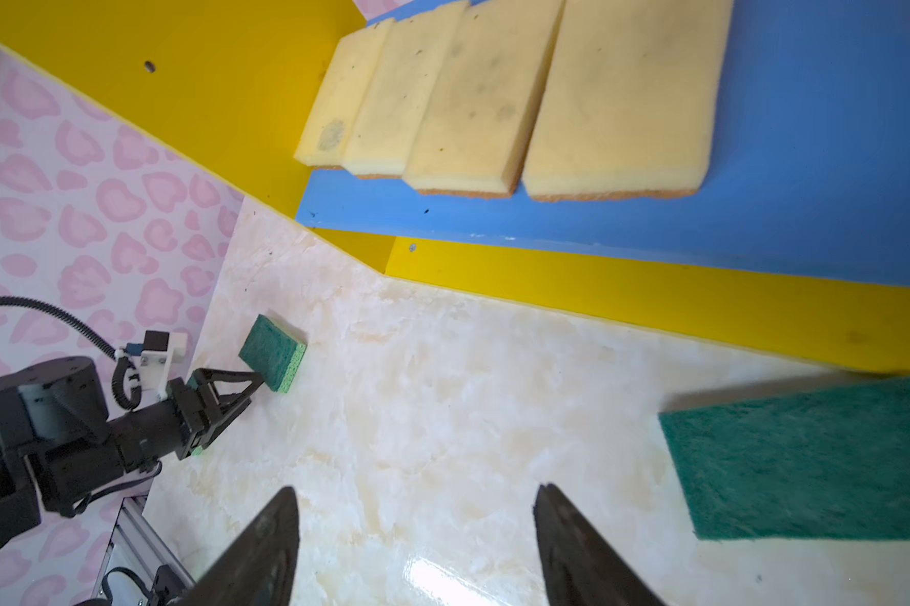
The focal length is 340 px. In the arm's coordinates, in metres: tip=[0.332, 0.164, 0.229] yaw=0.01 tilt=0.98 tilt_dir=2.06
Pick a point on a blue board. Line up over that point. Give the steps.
Blue board: at (799, 206)
Going straight down, the gripper lands at: (574, 468)
Gap right in the image ≈ 0.117 m
Gap up in the image ≈ 0.090 m
Image right, in the arm's axes = (cos(yaw), sin(yaw)) = (cos(0.01), sin(0.01)) = (1.000, 0.010)
Image up, in the arm's axes = (-sin(yaw), cos(yaw)) = (-0.010, 1.000)
Move = gap right * image right + gap up * image up = 0.117 * (1.000, 0.010) + 0.090 * (-0.010, 1.000) = (0.116, 0.091) m
Goal = tip + move = (0.332, 0.164) + (0.116, 0.091) = (0.448, 0.255) m
Distance to move = sqrt(0.116^2 + 0.091^2) = 0.147 m
Lined up before moving (within 0.02 m)? 0.147 >= 0.02, so no
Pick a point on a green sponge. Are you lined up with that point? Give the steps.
Green sponge: at (272, 353)
Going straight down, the gripper lands at: (574, 468)
Gap right in the image ≈ -0.373 m
Gap up in the image ≈ 0.132 m
Image right, in the arm's axes = (cos(yaw), sin(yaw)) = (cos(0.01), sin(0.01)) = (1.000, 0.010)
Image up, in the arm's axes = (-sin(yaw), cos(yaw)) = (-0.010, 1.000)
Move = gap right * image right + gap up * image up = -0.373 * (1.000, 0.010) + 0.132 * (-0.010, 1.000) = (-0.374, 0.128) m
Goal = tip + move = (0.332, 0.164) + (-0.374, 0.128) = (-0.042, 0.292) m
Distance to move = sqrt((-0.374)^2 + 0.128^2) = 0.395 m
Lined up (within 0.02 m)? 0.395 >= 0.02, so no
